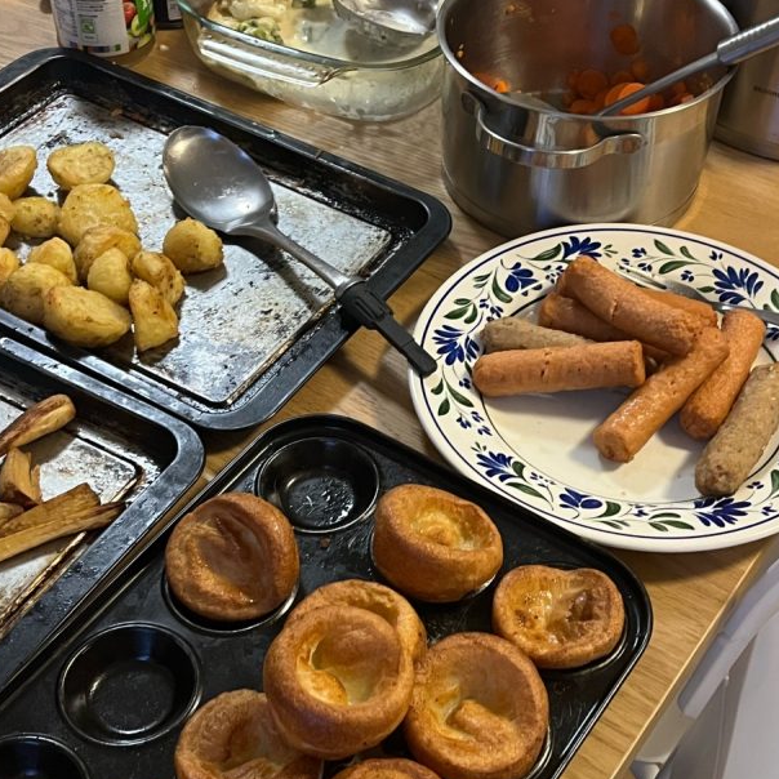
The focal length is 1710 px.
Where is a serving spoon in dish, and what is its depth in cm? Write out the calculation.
Pixel: (257, 217)
Edges: (168, 139), (432, 368)
Apparent span = √((432 - 168)² + (368 - 139)²) = 349 px
Actual span ≈ 22.3 cm
Distance = focal length · actual span / apparent span = 1710 · 22.3 / 349 = 109.3 cm
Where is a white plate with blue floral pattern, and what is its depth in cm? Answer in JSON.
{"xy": [667, 463], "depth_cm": 97.3}
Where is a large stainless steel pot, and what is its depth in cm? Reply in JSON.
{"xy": [543, 54], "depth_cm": 117.5}
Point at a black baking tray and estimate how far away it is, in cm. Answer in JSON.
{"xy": [200, 660], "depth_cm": 86.5}
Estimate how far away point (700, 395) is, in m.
0.980
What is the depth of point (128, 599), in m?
0.885
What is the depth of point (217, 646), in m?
0.872
